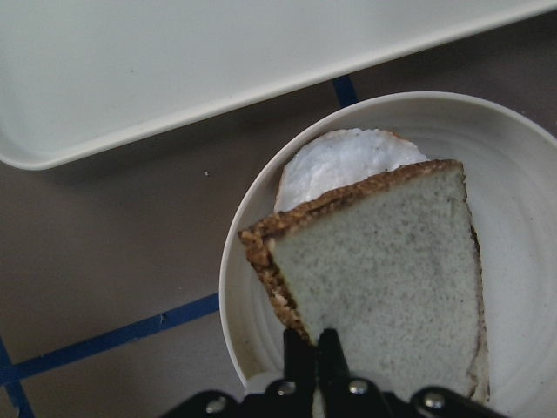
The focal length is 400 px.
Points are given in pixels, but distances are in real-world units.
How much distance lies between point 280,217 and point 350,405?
0.063 metres

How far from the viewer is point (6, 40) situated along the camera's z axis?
0.218m

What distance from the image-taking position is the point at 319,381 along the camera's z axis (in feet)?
0.411

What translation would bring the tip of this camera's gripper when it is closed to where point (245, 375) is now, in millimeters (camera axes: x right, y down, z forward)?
(-29, 26, 43)

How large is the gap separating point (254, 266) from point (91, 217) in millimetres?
132

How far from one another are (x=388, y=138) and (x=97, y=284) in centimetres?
17.8

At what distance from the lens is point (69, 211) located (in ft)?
0.748

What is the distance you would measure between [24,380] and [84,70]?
184 millimetres

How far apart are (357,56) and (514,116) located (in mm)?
82

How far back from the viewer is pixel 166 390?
0.236m

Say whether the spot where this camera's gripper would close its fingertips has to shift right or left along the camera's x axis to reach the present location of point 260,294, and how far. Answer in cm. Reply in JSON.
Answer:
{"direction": "left", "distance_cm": 2.2}

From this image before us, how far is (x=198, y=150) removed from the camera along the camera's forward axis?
22.3cm

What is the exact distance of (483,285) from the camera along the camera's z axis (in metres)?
0.223

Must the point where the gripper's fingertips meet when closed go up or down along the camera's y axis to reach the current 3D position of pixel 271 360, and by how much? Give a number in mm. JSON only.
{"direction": "down", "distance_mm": 23}

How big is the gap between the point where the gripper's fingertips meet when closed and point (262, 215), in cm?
7.4

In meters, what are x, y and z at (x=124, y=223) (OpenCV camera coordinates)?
(-0.088, 0.008, 0.228)

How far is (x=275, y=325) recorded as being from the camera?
21.8 centimetres

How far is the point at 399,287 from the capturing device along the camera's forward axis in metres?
0.159

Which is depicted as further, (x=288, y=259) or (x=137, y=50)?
(x=137, y=50)

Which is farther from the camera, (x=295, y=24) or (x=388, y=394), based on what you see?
(x=295, y=24)

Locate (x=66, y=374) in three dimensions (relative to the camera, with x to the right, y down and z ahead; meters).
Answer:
(-0.125, 0.097, 0.236)

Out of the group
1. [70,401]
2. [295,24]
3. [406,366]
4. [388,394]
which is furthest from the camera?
[70,401]

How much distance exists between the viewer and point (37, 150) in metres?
0.222

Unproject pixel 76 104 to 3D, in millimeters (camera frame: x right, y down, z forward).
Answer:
(-111, -57, 220)

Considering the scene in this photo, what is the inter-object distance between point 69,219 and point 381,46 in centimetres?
19.6

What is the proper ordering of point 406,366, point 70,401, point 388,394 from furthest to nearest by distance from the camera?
point 70,401, point 406,366, point 388,394

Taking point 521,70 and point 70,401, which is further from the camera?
point 70,401
